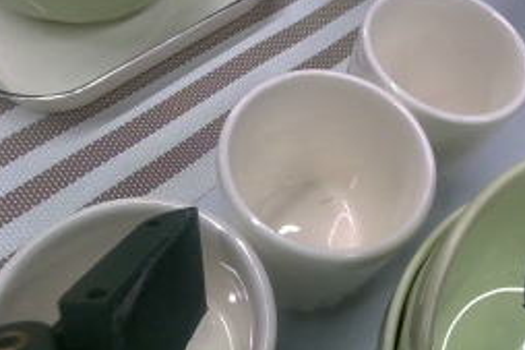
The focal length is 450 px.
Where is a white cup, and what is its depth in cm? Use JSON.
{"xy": [327, 160], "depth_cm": 17.3}
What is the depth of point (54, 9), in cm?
18.3
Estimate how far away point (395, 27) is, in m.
0.175
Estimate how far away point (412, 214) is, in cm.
12.6
